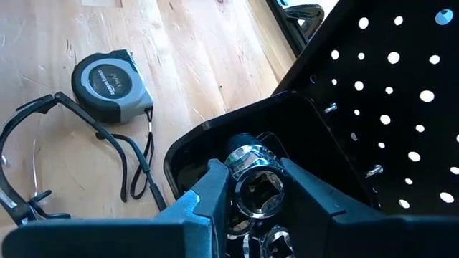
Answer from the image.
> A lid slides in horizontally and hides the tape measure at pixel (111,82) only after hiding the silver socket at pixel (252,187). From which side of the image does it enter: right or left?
right
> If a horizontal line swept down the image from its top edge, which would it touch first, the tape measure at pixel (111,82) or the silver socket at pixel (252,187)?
the tape measure
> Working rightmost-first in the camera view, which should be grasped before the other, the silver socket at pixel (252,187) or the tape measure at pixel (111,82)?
the silver socket
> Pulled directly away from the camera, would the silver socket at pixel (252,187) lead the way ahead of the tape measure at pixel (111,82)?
no
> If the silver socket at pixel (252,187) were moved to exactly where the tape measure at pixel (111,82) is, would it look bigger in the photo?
no
